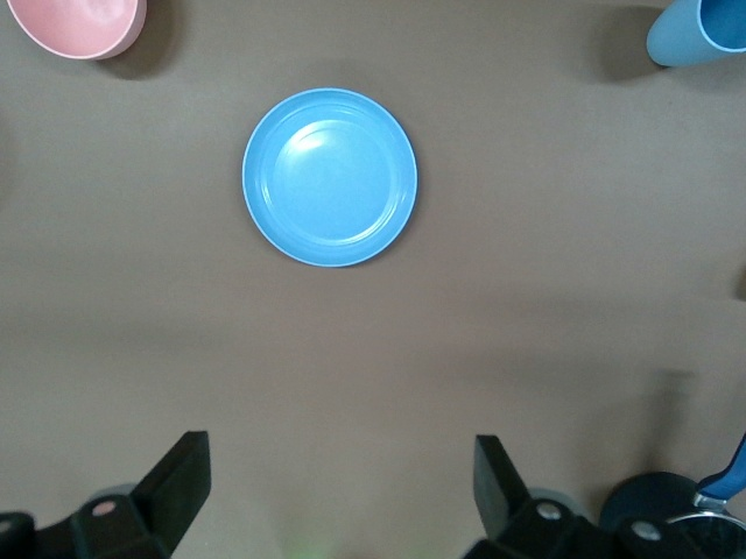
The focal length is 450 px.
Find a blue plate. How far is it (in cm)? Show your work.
Location: (331, 177)
Edge pixels: (329, 87), (329, 267)
Size in pixels = 267 - 87 = 180 px
Actual size ≈ 20.2 cm
Depth = focal length * actual size / size in pixels = 450 * 20.2 / 180 = 50.5 cm
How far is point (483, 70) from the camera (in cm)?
50.2
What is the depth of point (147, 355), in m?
0.589
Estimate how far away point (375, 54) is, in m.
0.502
